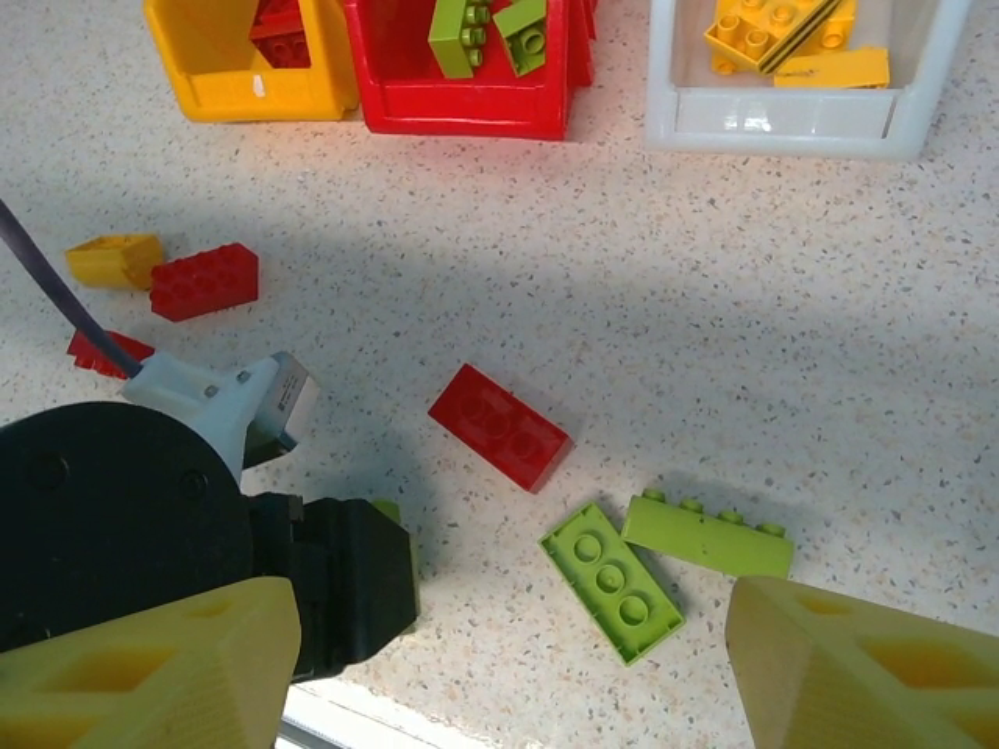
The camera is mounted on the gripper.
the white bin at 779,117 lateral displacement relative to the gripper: right: 123 millimeters
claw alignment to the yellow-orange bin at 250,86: left: 158 millimeters, up: 70 millimeters
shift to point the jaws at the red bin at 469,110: left: 20 millimeters, up: 58 millimeters
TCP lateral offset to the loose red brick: left: 3 millimeters
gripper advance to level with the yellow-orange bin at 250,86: 347 millimeters
